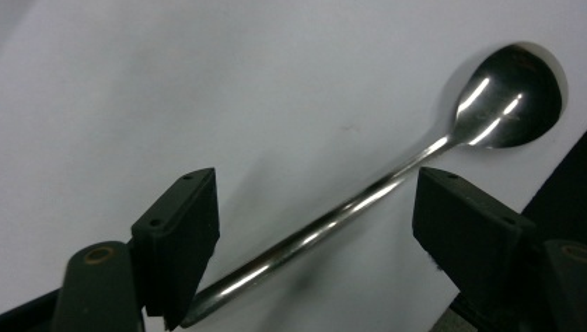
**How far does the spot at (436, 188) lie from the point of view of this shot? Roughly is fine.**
0.09 m

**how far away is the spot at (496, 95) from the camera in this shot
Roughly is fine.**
0.12 m

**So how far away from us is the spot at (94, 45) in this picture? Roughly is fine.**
0.13 m

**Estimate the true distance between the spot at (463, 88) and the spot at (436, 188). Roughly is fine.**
0.06 m

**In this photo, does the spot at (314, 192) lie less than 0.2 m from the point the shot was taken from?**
yes

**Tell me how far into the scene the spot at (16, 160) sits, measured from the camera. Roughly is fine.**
0.13 m

